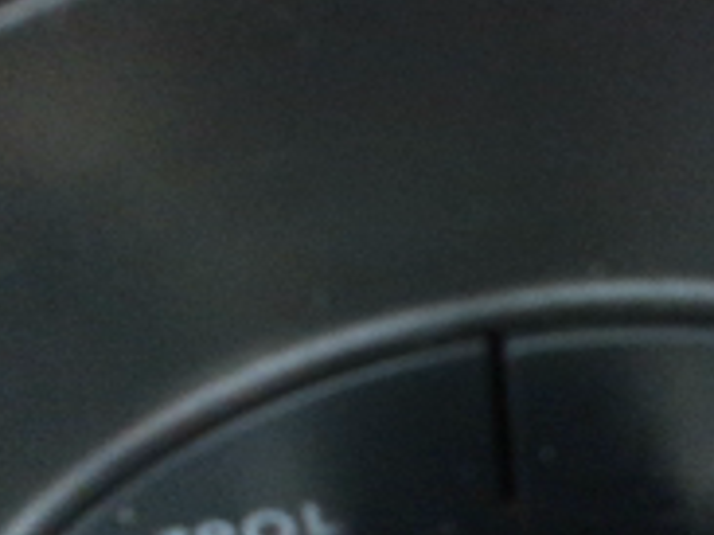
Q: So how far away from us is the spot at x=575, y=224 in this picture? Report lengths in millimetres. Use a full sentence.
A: The range from the camera to the spot at x=575, y=224 is 49 mm.
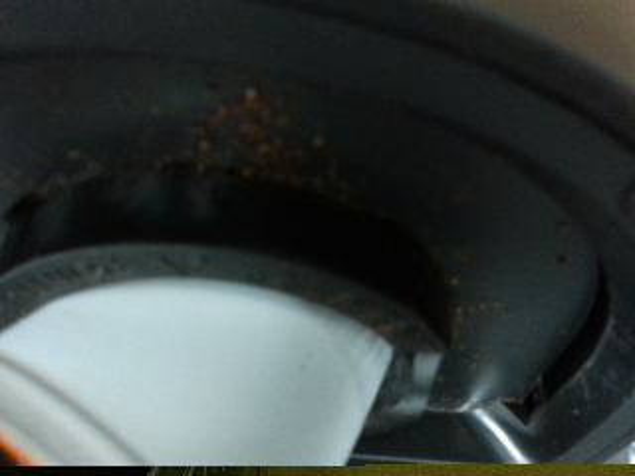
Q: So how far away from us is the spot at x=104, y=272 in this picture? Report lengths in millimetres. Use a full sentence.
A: The range from the camera to the spot at x=104, y=272 is 60 mm.
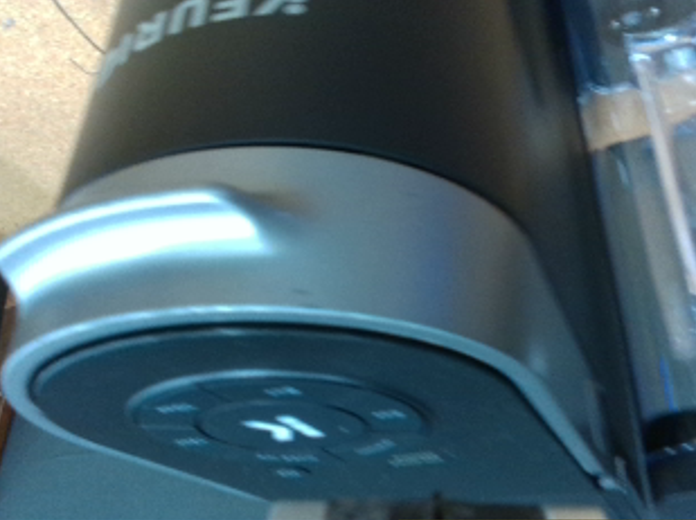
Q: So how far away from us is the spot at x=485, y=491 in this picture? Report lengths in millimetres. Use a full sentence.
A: The range from the camera to the spot at x=485, y=491 is 216 mm.
